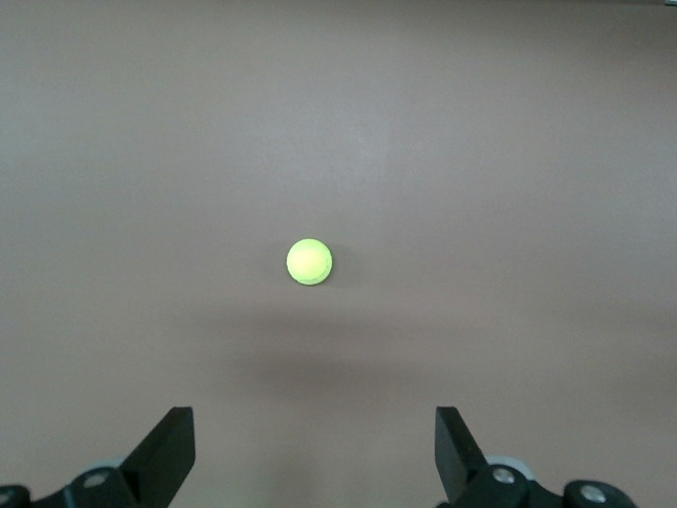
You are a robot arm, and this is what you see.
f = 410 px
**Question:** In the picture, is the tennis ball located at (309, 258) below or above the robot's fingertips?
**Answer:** Above

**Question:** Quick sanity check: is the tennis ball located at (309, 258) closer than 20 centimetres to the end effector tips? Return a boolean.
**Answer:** False

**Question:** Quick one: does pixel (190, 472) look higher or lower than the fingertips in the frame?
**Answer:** Lower

